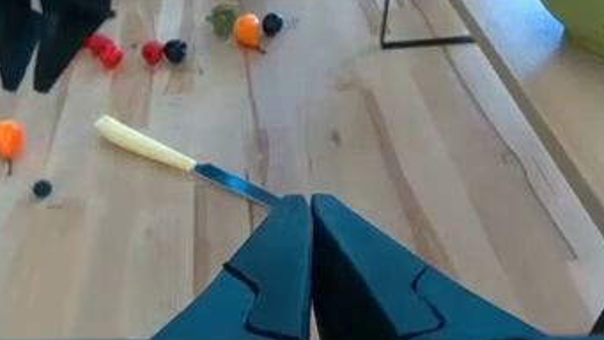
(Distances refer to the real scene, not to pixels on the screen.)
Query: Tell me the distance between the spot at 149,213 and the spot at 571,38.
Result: Around 32.4 cm
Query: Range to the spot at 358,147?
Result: Around 50.9 cm
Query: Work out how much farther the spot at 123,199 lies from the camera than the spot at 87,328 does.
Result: Around 8.1 cm
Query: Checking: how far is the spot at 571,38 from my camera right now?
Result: Around 36.7 cm
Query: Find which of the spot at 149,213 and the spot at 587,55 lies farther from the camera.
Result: The spot at 149,213
